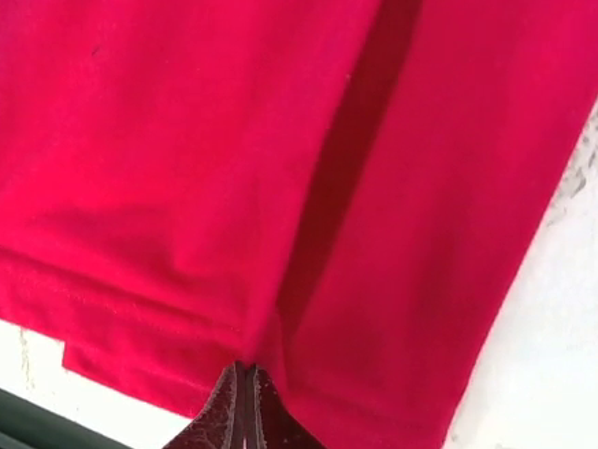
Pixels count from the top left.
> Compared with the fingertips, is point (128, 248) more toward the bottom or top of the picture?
top
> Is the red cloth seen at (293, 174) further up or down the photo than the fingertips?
up
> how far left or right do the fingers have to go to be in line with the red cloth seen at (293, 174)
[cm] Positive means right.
+1.3
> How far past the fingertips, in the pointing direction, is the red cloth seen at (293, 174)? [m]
0.041
